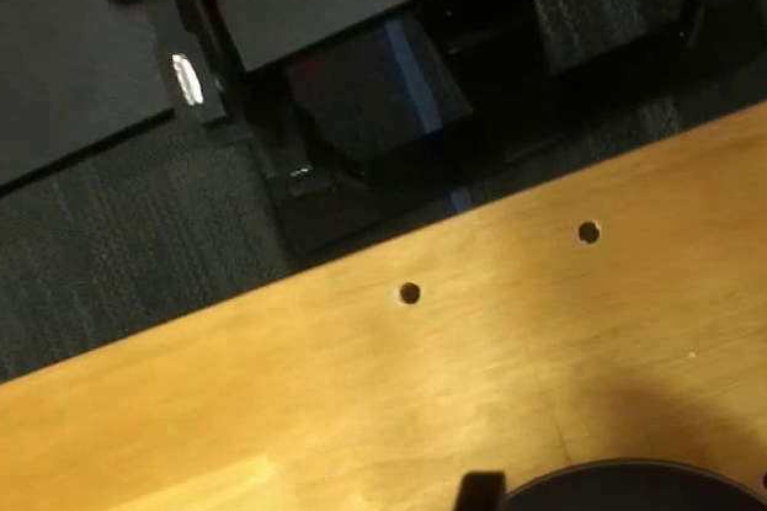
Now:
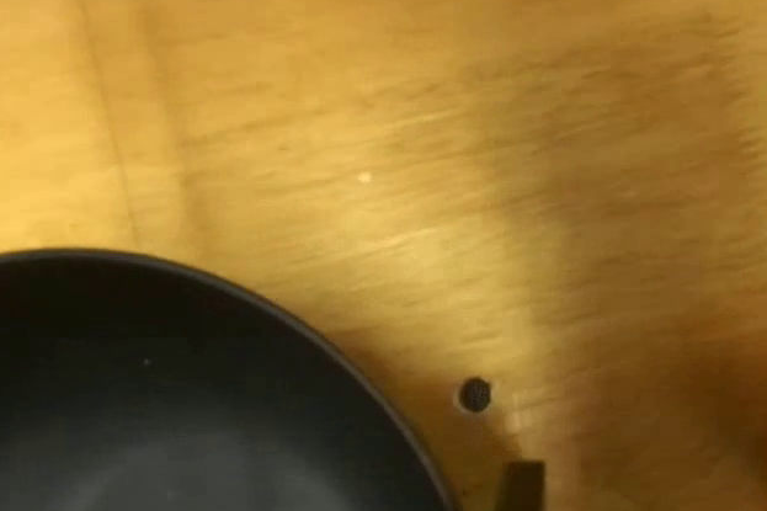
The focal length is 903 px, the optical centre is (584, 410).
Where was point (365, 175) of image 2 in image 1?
[692, 353]
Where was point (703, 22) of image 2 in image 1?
out of view
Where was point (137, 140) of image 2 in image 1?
[542, 346]
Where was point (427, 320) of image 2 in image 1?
[740, 438]
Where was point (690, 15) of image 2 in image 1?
out of view
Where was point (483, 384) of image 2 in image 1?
out of view
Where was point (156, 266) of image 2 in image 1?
[662, 465]
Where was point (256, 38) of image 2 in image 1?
[613, 275]
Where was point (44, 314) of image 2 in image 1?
[563, 484]
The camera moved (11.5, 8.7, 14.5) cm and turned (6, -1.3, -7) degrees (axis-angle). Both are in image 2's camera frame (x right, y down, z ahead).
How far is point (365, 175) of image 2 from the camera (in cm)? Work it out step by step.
Same point in image 1: (692, 353)
Lens distortion: small
Without the rotation = (692, 353) rotated by (-6, 1.3, 7) degrees = (713, 462)
Parallax in x = 713 − 365 = 348 px
Pixels from centre = 713 − 584 = 129 px
Depth = (focal length × move right − pixels from centre × move ahead) ÷ parallax = (903 × 11.5 − 129 × 14.5) ÷ 348 = (10384.5 − 1870.5) ÷ 348 = 8514 ÷ 348 = 24.5 cm
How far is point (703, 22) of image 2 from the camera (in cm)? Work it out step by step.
Same point in image 1: out of view, so can't triangulate
Depth by eye ≈ 23.7 cm
